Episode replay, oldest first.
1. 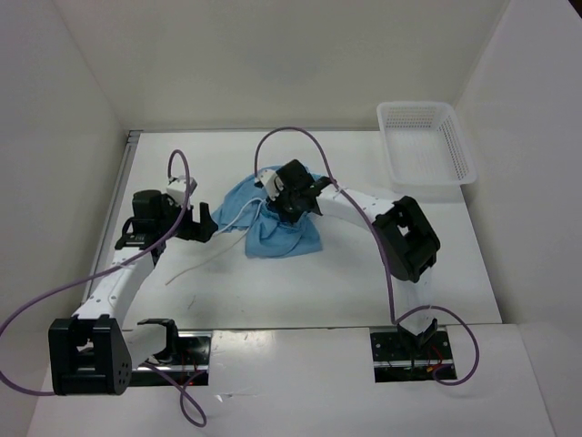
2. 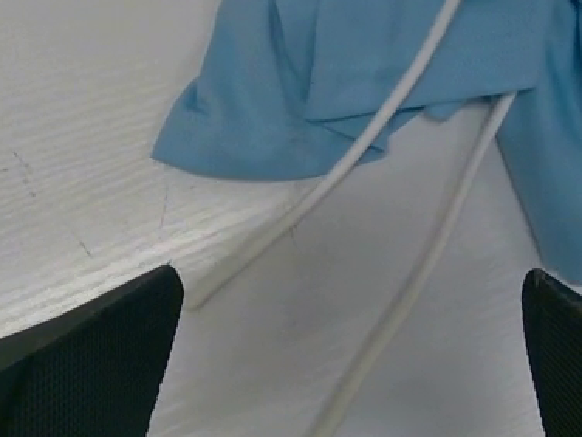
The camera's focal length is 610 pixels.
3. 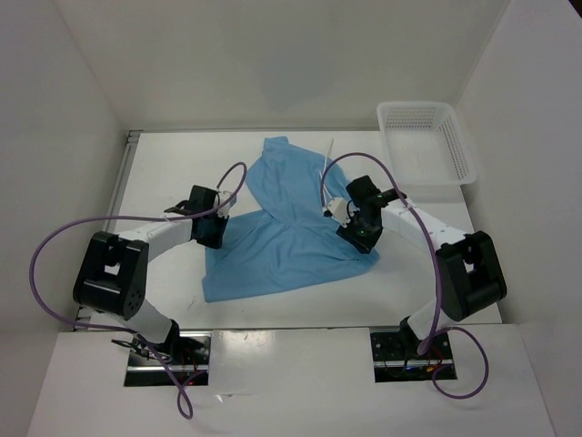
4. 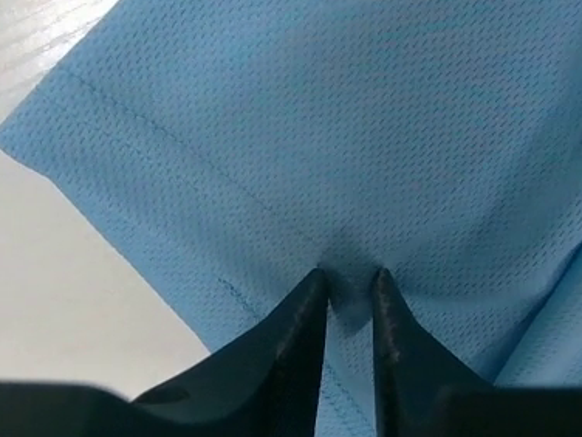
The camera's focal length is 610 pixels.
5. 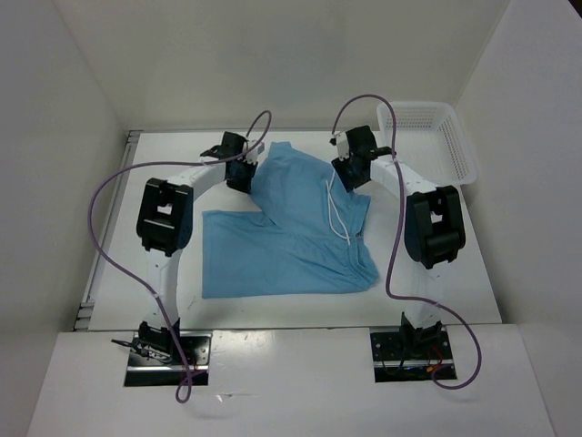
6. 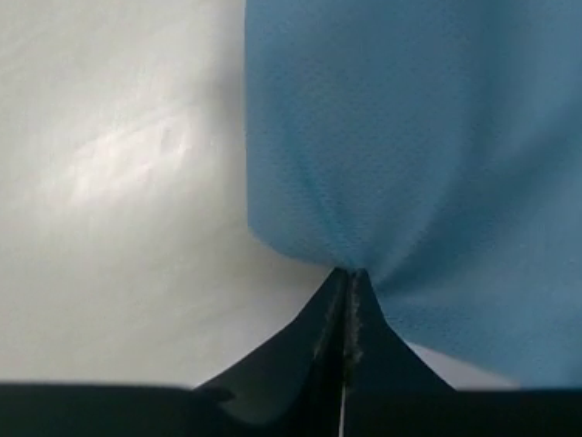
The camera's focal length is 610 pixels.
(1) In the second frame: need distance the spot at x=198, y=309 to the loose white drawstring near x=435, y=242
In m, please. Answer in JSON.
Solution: {"value_m": 0.103}
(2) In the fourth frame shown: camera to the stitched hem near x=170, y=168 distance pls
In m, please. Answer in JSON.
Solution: {"value_m": 0.143}
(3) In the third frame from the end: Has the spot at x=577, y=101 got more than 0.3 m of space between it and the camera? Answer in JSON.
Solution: {"value": false}
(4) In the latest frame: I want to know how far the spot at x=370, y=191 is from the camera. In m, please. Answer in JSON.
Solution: {"value_m": 0.139}
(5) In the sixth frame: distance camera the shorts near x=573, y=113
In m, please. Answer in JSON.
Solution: {"value_m": 0.131}
